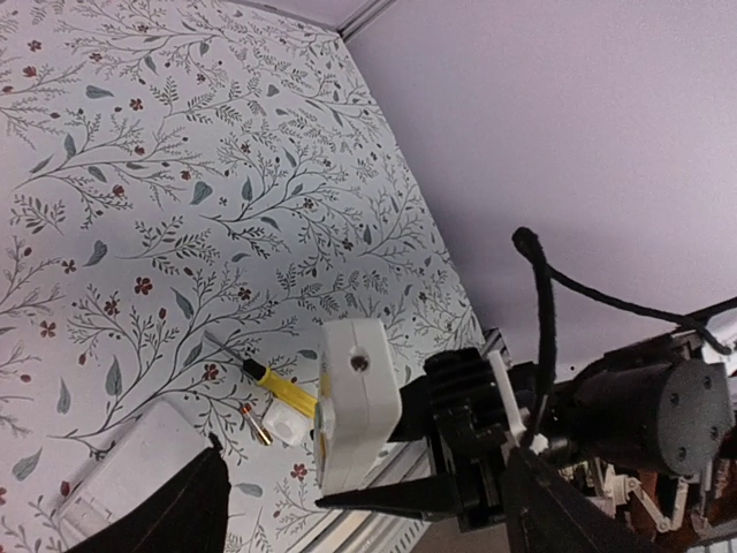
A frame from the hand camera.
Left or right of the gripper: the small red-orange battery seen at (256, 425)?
left
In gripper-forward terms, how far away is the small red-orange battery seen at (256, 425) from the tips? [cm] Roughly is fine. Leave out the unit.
17
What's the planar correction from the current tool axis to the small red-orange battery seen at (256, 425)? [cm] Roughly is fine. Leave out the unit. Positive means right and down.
[-10, 18]
